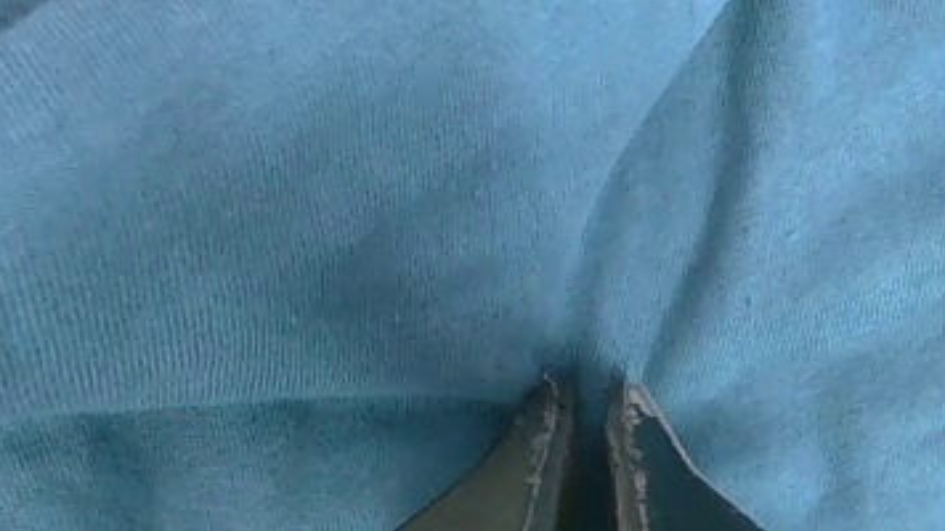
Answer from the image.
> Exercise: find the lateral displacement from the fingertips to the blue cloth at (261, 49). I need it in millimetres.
For the blue cloth at (261, 49): 34 mm to the left.
